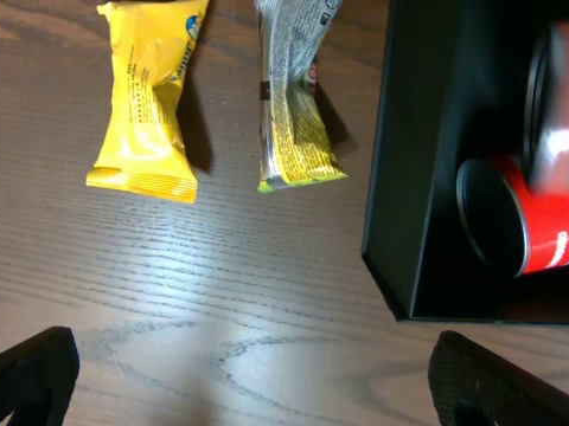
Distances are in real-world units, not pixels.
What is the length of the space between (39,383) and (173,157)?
15.0 centimetres

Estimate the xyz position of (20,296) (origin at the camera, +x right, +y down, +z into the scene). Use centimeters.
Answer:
(-19.5, 6.2, 26.7)

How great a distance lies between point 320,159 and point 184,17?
10.4cm

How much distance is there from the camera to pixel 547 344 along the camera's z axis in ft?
0.957

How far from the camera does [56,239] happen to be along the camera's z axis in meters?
0.255

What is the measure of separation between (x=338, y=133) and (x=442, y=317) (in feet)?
0.393

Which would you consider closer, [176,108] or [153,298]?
[176,108]

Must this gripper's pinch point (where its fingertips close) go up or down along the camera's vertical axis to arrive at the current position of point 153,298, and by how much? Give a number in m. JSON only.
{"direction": "down", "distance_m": 0.028}

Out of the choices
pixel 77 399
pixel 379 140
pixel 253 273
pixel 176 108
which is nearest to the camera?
pixel 176 108

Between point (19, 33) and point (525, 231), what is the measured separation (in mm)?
296

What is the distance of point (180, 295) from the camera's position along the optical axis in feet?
0.888

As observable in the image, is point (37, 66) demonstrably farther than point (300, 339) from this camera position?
No

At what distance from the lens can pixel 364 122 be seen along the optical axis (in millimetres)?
241

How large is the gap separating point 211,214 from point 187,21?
0.382ft

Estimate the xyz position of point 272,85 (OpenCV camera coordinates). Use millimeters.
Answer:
(-7, -66, 201)

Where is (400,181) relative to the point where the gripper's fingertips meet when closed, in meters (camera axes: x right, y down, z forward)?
(0.071, -0.051, 0.119)

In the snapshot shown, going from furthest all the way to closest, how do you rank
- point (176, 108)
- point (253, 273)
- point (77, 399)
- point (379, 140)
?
point (77, 399) > point (253, 273) > point (379, 140) > point (176, 108)

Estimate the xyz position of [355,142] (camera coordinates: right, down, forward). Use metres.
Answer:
(0.043, -0.044, 0.244)

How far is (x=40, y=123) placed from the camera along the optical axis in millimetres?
232

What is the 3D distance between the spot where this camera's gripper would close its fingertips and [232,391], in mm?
229

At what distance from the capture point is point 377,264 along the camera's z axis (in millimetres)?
243

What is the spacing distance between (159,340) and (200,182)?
126mm

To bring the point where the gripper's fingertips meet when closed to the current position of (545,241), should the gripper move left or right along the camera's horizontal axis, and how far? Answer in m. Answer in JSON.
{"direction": "right", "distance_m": 0.129}

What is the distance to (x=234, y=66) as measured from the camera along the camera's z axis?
228mm

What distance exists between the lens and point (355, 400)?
11.86 inches

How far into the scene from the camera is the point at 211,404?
0.980 feet
